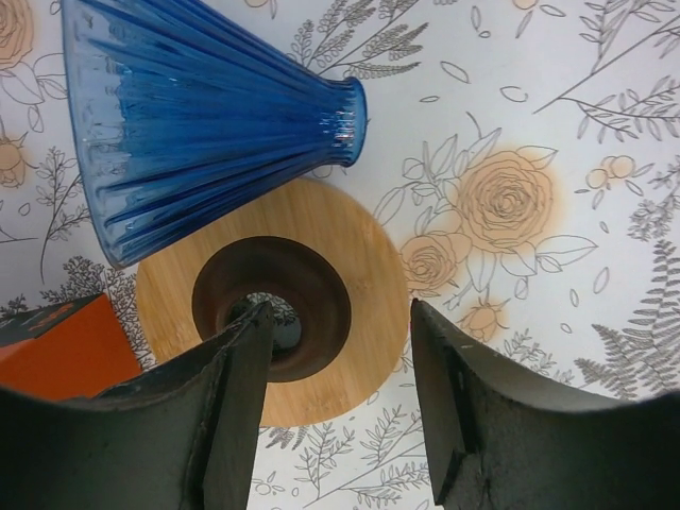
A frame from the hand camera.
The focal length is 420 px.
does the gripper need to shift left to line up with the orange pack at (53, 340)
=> Yes.
